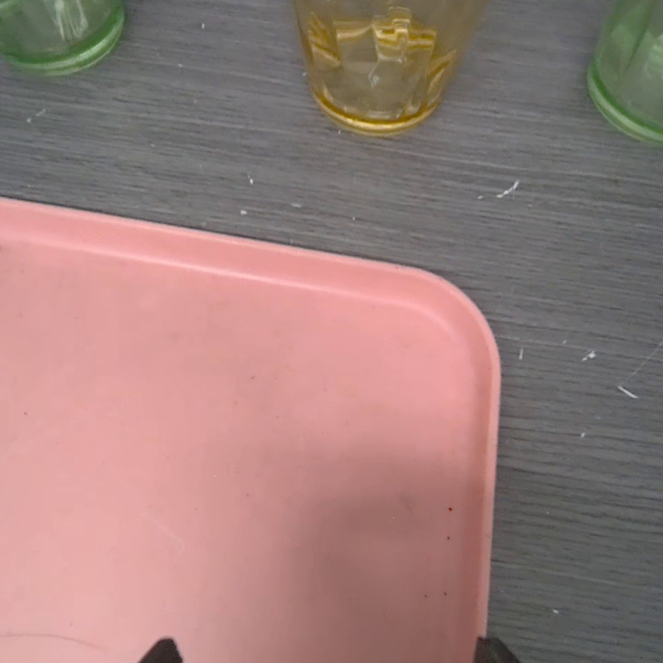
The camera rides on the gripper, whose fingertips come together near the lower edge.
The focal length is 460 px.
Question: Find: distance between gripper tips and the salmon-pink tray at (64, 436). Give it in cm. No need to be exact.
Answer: Roughly 12cm

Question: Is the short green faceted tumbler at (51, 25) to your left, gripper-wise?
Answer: Yes

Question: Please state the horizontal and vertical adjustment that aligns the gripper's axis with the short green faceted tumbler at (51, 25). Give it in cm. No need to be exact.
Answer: Left: 11cm, up: 13cm

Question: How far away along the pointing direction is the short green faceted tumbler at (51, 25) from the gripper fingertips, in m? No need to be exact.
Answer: Roughly 0.17m

